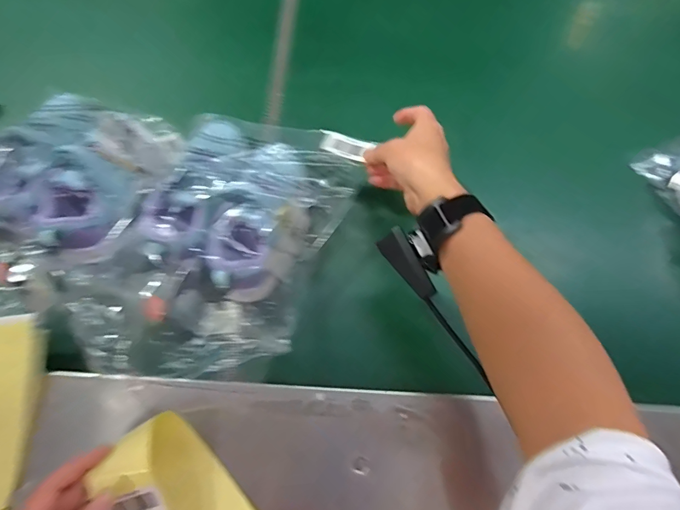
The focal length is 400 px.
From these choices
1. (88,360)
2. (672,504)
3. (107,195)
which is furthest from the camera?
(107,195)

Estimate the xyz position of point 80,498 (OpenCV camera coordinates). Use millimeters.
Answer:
(-202, 189, 312)

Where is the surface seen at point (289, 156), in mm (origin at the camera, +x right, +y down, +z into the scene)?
(-56, -109, 443)

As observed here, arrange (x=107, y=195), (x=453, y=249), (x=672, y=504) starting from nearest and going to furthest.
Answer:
(x=672, y=504) < (x=453, y=249) < (x=107, y=195)

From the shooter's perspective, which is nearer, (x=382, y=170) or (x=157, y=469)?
(x=157, y=469)

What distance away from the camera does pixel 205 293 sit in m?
0.441

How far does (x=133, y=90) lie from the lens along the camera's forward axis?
2.411 ft

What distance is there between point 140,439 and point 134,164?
0.950 feet

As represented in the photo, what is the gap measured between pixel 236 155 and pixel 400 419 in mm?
318

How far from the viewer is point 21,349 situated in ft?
1.254

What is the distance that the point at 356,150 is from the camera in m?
0.457

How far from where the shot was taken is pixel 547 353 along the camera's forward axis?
295mm

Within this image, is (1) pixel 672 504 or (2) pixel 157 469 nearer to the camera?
(1) pixel 672 504

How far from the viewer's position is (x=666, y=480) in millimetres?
209

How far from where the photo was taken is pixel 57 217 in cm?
41.3

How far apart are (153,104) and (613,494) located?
851 mm

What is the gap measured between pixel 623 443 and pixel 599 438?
11 millimetres

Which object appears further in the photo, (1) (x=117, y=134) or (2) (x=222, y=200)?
(1) (x=117, y=134)

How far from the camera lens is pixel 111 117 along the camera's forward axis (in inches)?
18.05

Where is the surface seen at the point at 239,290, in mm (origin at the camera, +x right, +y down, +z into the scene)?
(-107, 38, 428)

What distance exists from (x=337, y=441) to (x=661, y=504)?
24.2 centimetres

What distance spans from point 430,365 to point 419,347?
0.020 m

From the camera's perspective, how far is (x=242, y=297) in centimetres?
43.3
